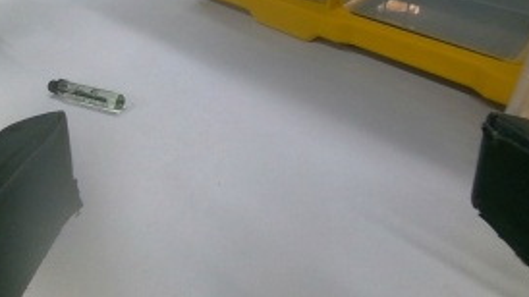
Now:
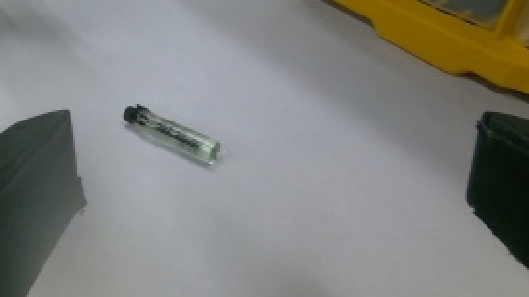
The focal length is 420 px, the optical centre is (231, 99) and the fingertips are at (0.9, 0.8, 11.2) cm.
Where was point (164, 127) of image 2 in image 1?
[79, 90]
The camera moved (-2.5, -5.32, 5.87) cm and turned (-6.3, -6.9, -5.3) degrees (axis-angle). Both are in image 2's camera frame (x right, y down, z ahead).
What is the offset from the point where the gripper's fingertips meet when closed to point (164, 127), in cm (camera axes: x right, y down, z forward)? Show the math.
In image 1: (79, 90)
Lens distortion: small
Corrected for the turn = (79, 90) rotated by (6.3, 6.9, 5.3) degrees = (136, 33)
Parallax in y = 33 - 127 = -94 px
Pixels from centre = 33 - 99 = -66 px
Depth = (focal length × move down - pixels from centre × move ahead) / parallax = (420 × (-5.32) - (-66) × 5.87) / (-94) = (-2234.4 - (-387.42)) / (-94) = -1846.98 / (-94) = 19.6 cm
Right of the camera = (x - centre x) × depth / focal length = (164 - 231) × 19.6 / 420 = -3.1 cm
Down from the camera = (y - centre y) × depth / focal length = (127 - 99) × 19.6 / 420 = 1.3 cm
From the fingertips = (right, down, depth) - fingertips = (-3.1, 1.3, 19.6) - (0.9, 0.8, 11.2) = (-4.0, 0.5, 8.4) cm
Would the fingertips close on that exact spot? no
